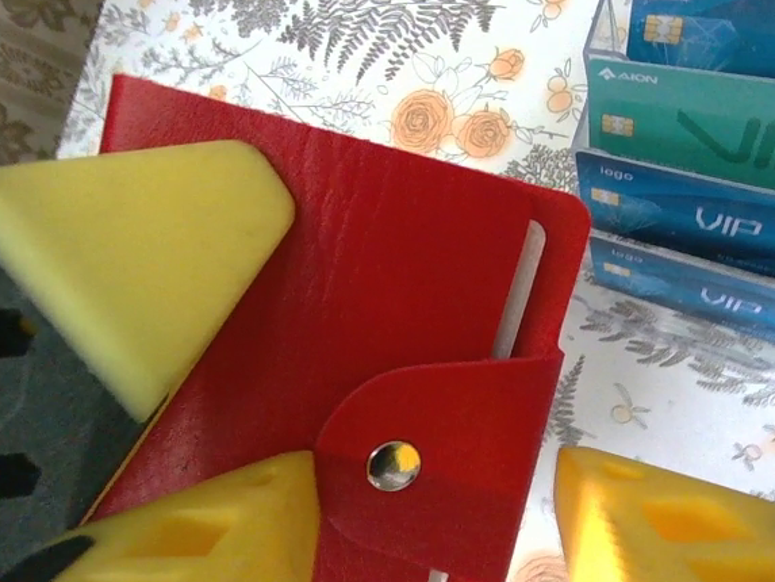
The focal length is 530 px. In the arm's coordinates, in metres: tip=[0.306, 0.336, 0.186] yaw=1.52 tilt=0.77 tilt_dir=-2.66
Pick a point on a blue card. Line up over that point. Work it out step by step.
Blue card: at (767, 233)
Spot straight below the gripper: (439, 475)
Error right in the picture ~ 0.069 m
Error up in the picture ~ 0.064 m
Picture right, in the arm's axes = (cos(yaw), sin(yaw)) = (cos(1.52), sin(1.52)) = (0.051, 0.999)
Picture up, in the arm's axes = (-sin(yaw), cos(yaw)) = (-0.999, 0.051)
Move = error right * picture right + error up * picture up = 0.069 * (0.051, 0.999) + 0.064 * (-0.999, 0.051) = (-0.060, 0.072) m
Goal = tip + move = (0.306, 0.336) + (-0.060, 0.072) = (0.246, 0.408) m
Distance to move = sqrt((-0.060)**2 + 0.072**2) = 0.094 m
Lined up to begin with (within 0.02 m)? 0.094 >= 0.02, so no
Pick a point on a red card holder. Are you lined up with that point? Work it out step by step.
Red card holder: at (355, 348)
Spot straight below the gripper: (439, 475)
Error right in the picture ~ -0.008 m
Error up in the picture ~ 0.023 m
Picture right, in the arm's axes = (cos(yaw), sin(yaw)) = (cos(1.52), sin(1.52)) = (0.051, 0.999)
Picture up, in the arm's axes = (-sin(yaw), cos(yaw)) = (-0.999, 0.051)
Move = error right * picture right + error up * picture up = -0.008 * (0.051, 0.999) + 0.023 * (-0.999, 0.051) = (-0.023, -0.007) m
Goal = tip + move = (0.306, 0.336) + (-0.023, -0.007) = (0.283, 0.329) m
Distance to move = sqrt((-0.023)**2 + (-0.007)**2) = 0.024 m
Lined up (within 0.02 m)? 0.024 >= 0.02, so no
